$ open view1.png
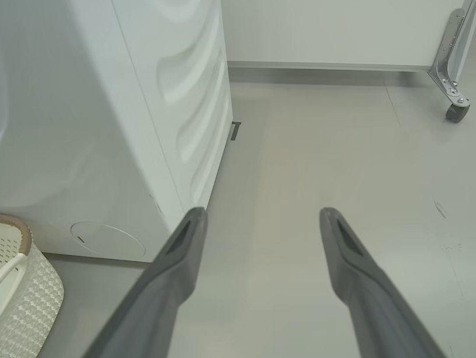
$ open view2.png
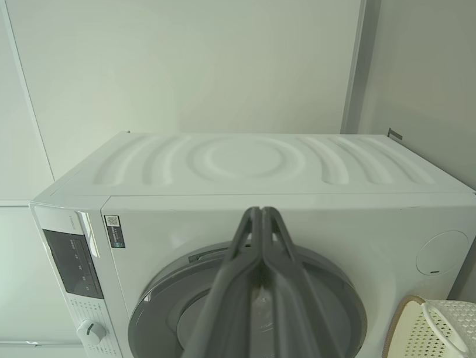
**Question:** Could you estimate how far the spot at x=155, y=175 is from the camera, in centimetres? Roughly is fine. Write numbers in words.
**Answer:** Forty-nine centimetres

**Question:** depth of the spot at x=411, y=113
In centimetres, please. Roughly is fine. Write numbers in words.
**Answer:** Sixty-nine centimetres

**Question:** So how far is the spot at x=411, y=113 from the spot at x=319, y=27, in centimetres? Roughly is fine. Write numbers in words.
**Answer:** Forty centimetres

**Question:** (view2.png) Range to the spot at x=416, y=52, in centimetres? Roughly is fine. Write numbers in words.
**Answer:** Sixty-seven centimetres

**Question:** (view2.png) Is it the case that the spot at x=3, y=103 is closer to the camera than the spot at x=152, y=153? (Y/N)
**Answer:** N

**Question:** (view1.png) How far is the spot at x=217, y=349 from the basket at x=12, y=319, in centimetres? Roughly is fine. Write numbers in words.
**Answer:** Twenty-four centimetres

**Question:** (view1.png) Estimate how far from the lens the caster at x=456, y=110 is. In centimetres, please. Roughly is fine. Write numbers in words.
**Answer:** Sixty-seven centimetres

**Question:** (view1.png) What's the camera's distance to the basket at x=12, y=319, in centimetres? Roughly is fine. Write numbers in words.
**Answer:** Thirty-three centimetres

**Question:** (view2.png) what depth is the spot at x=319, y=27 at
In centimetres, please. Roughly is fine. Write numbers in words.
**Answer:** Eighty-nine centimetres

